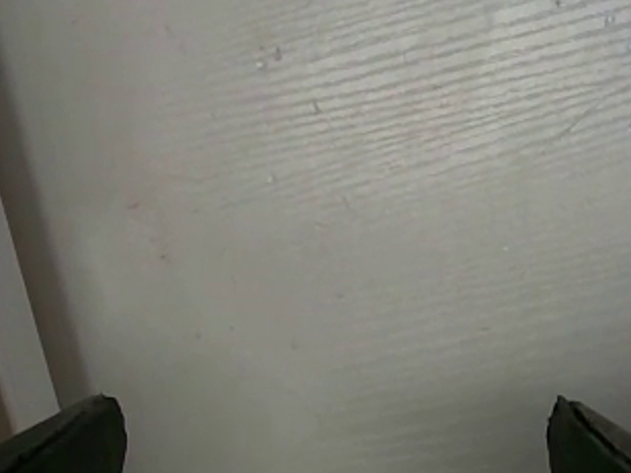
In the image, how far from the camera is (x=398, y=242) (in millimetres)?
264

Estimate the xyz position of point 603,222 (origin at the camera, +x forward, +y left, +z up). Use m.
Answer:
(0.241, -0.088, 0.004)

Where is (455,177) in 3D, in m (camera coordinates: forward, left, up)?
(0.256, -0.045, 0.018)

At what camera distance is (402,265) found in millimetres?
264

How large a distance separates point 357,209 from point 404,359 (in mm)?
52

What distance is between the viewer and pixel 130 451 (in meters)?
0.305

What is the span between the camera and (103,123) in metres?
0.300

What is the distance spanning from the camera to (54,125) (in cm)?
30.7

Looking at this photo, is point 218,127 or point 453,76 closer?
point 453,76

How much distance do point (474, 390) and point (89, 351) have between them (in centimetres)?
14.8

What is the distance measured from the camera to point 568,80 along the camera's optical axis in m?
0.242

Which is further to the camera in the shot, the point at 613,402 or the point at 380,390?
the point at 380,390

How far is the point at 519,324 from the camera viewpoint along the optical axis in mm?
251

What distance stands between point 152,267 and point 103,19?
8.9 centimetres

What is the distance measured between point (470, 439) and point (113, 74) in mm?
178

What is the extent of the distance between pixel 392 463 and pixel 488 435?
35 mm

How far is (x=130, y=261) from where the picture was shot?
30.0 centimetres

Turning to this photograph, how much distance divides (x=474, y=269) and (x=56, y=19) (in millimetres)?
175

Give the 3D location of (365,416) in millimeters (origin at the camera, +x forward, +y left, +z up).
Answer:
(271, -17, -62)

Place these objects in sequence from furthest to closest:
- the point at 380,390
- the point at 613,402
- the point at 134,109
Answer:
the point at 134,109
the point at 380,390
the point at 613,402

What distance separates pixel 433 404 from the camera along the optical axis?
262 mm

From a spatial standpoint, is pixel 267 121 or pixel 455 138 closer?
pixel 455 138

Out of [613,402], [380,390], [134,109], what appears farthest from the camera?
[134,109]
